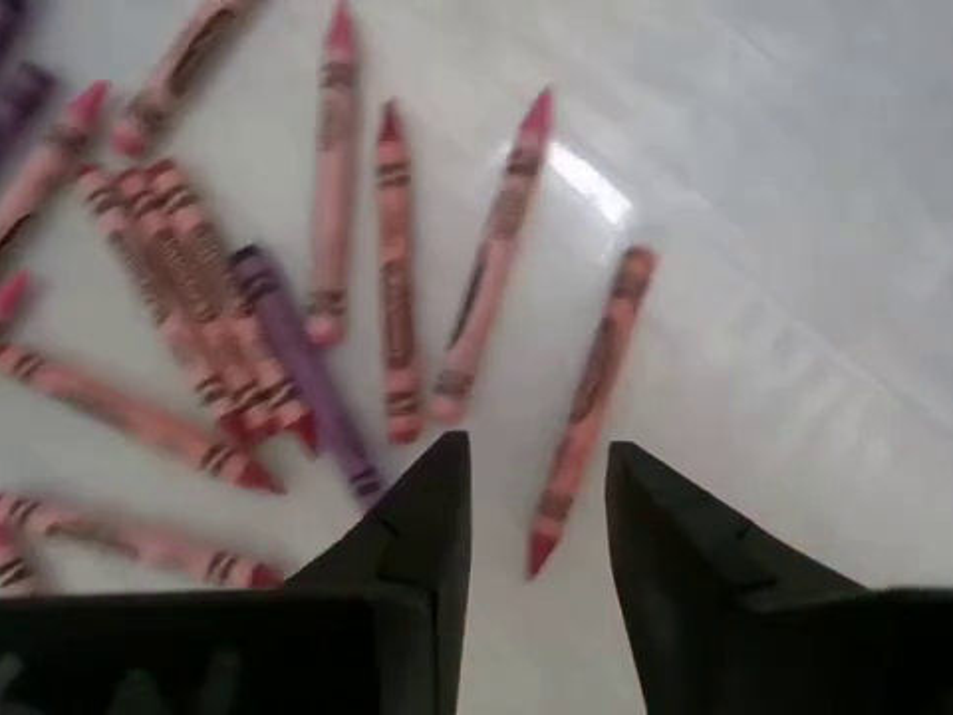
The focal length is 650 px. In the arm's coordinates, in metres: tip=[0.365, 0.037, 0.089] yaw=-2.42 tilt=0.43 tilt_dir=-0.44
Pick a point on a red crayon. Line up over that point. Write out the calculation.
Red crayon: pixel (580, 406)
Spot straight below the gripper: (564, 437)
Offset right in the image ≈ 0.005 m
Offset up in the image ≈ 0.009 m
Image right, in the arm's axes = (cos(yaw), sin(yaw)) = (cos(-2.42), sin(-2.42)) = (-0.751, -0.661)
Image up, in the arm's axes = (-sin(yaw), cos(yaw)) = (0.661, -0.751)
Move = offset right * image right + offset up * image up = 0.005 * (-0.751, -0.661) + 0.009 * (0.661, -0.751) = (0.002, -0.010) m
New position = tip + move = (0.365, 0.037) + (0.002, -0.010) = (0.367, 0.027) m
Length of the move = sqrt(0.002^2 + (-0.010)^2) = 0.010 m
Lined up before moving (within 0.02 m)? 0.010 < 0.02, so yes
